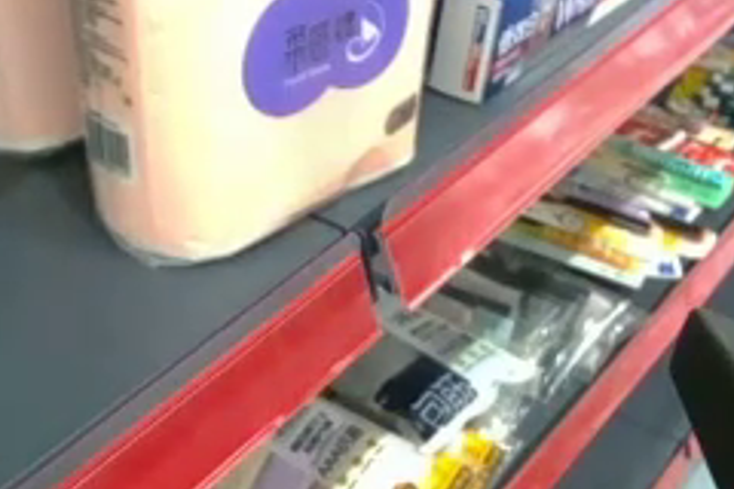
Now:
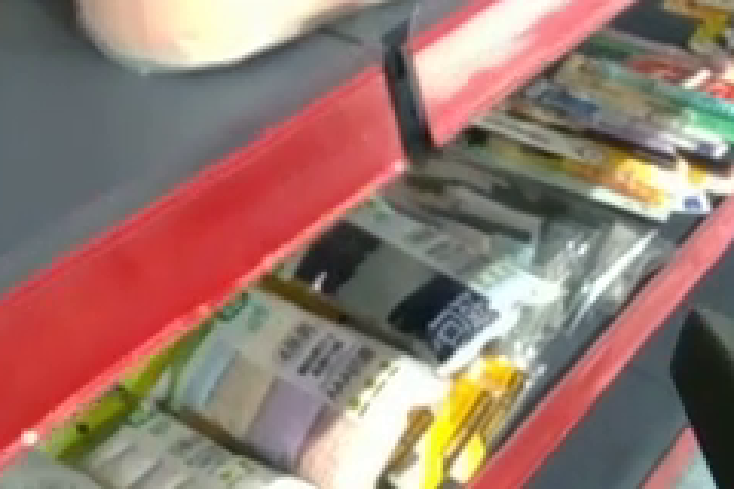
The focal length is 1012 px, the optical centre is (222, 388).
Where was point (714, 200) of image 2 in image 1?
[686, 264]
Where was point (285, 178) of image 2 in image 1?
[275, 363]
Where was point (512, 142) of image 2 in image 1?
hidden
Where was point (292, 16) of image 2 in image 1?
[283, 212]
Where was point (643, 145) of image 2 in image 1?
[620, 211]
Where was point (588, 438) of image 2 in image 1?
[571, 481]
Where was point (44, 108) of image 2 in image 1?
[68, 304]
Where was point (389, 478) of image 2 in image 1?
out of view
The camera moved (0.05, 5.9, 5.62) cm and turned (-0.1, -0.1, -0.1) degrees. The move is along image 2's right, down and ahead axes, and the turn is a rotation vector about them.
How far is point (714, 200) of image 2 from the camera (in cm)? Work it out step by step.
Match in image 1: (686, 264)
Lens distortion: small
Without the rotation = (686, 264) rotated by (0.1, 0.1, 0.1) degrees = (688, 263)
Disparity in y = 263 - 200 = 63 px
Pixels from centre = 263 - 388 = -125 px
Depth = (focal length * move down - pixels from centre * move ahead) / disparity = (1012 * 5.9 - (-125) * 5.62) / 63 = (5970.8 - (-702.5)) / 63 = 6673.3 / 63 = 105.9 cm
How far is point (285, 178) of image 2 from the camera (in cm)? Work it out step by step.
Match in image 1: (275, 363)
Lens distortion: small
Without the rotation = (275, 363) rotated by (0.1, 0.1, 0.1) degrees = (277, 361)
Disparity in y = 361 - 178 = 183 px
Pixels from centre = 361 - 388 = -27 px
Depth = (focal length * move down - pixels from centre * move ahead) / disparity = (1012 * 5.9 - (-27) * 5.62) / 183 = (5970.8 - (-151.74)) / 183 = 6122.54 / 183 = 33.5 cm
